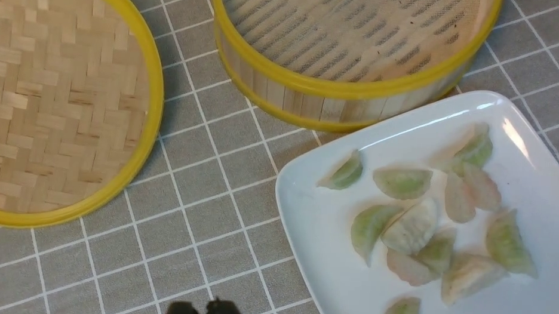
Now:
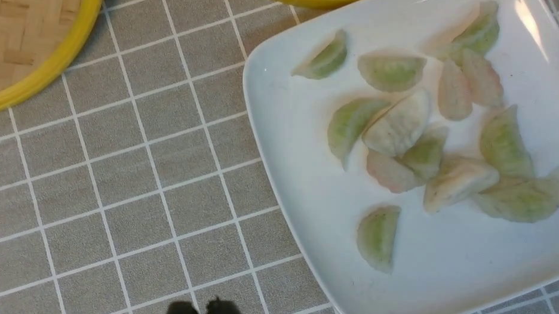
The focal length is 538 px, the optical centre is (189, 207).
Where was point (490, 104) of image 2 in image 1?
[491, 208]
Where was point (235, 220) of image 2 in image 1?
[273, 311]
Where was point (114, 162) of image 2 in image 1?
[167, 261]
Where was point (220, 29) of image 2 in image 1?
[255, 150]
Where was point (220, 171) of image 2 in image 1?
[258, 268]
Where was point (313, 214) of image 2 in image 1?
[342, 305]
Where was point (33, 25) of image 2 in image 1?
[102, 151]
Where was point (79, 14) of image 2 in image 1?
[140, 141]
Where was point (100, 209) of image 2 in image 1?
[155, 302]
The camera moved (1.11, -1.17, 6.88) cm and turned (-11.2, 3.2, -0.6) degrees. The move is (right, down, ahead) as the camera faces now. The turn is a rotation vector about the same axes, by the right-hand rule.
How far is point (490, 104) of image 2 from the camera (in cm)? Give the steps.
Same point in image 1: (491, 208)
Lens distortion: small
Corrected for the turn = (491, 208) rotated by (11.2, -3.2, 0.6) degrees = (458, 106)
Shift in x = 458 - 490 = -32 px
Pixels from centre = 458 - 189 = 269 px
Depth = (focal length × move right - pixels from centre × move ahead) / shift = (538 × 1.11 - 269 × 6.88) / (-32) = (597.18 - 1850.72) / (-32) = -1253.54 / (-32) = 39.2 cm
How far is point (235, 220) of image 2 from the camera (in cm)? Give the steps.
Same point in image 1: (273, 311)
Lens distortion: small
Corrected for the turn = (273, 311) rotated by (11.2, -3.2, 0.6) degrees = (241, 205)
Shift in y = 205 - 220 = -15 px
Pixels from centre = 205 - 207 = -2 px
Depth = (focal length × move down - pixels from centre × move ahead) / shift = (538 × (-1.17) - (-2) × 6.88) / (-15) = (-629.46 - (-13.76)) / (-15) = -615.7 / (-15) = 41.0 cm
